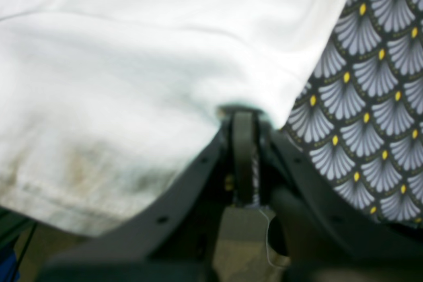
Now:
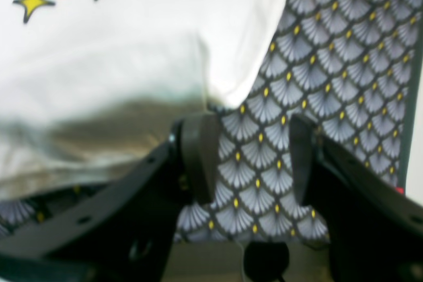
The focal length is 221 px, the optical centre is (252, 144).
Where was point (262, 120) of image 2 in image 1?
[352, 52]
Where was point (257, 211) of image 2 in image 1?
[330, 178]
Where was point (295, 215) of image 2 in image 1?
[380, 189]
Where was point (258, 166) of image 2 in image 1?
[339, 118]
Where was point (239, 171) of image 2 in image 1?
[314, 122]
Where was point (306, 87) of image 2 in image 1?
[421, 6]
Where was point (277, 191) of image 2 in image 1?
[359, 155]
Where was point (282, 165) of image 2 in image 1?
[370, 119]
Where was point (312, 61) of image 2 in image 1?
out of view
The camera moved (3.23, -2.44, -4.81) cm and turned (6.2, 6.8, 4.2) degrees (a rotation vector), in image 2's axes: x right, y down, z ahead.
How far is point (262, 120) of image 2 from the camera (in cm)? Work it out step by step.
Same point in image 1: (352, 52)
Lens distortion: small
Corrected for the turn = (352, 52) rotated by (-6.2, -6.8, -4.2) degrees = (313, 77)
Shift in x = 313 - 262 = 51 px
Pixels from centre = 313 - 252 = 61 px
Depth = (focal length × move right - pixels from centre × move ahead) / shift = (221 × 3.23 - 61 × (-4.81)) / 51 = (713.83 - (-293.41)) / 51 = 1007.24 / 51 = 19.7 cm
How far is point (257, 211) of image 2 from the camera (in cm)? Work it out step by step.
Same point in image 1: (330, 178)
Lens distortion: small
Corrected for the turn = (330, 178) rotated by (-6.2, -6.8, -4.2) degrees = (306, 197)
Shift in x = 306 - 257 = 49 px
Pixels from centre = 306 - 252 = 54 px
Depth = (focal length × move right - pixels from centre × move ahead) / shift = (221 × 3.23 - 54 × (-4.81)) / 49 = (713.83 - (-259.74)) / 49 = 973.57 / 49 = 19.9 cm
